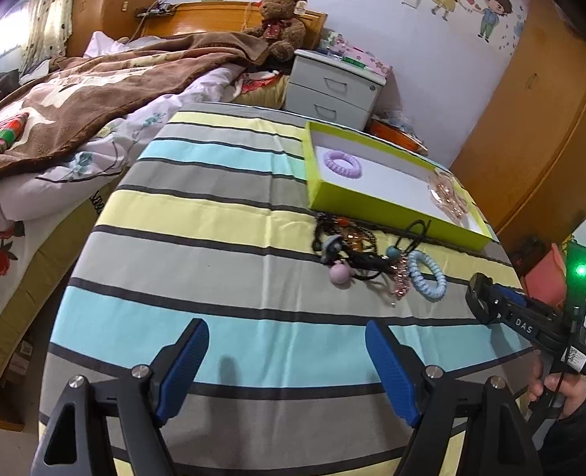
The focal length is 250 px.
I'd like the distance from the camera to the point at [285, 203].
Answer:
9.1 in.
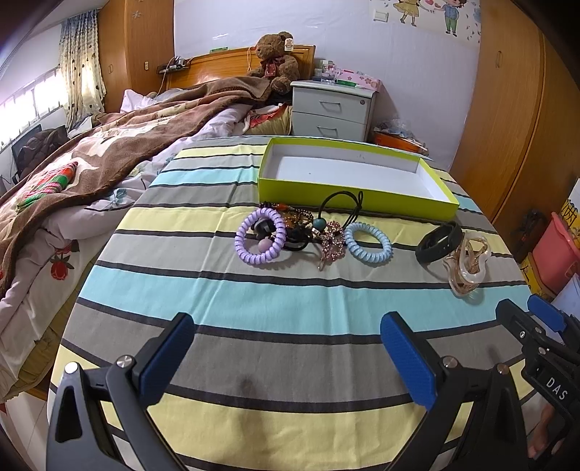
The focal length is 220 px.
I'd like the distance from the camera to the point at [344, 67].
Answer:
41.2 in.
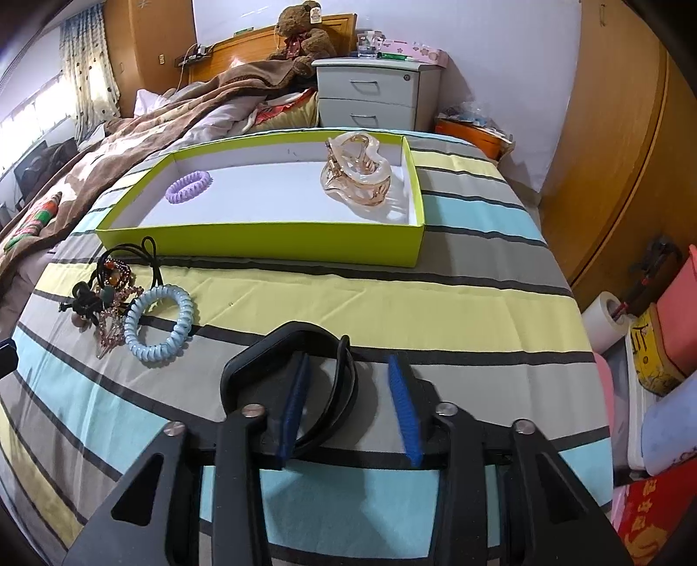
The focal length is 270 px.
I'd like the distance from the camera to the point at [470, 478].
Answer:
1.9 in.
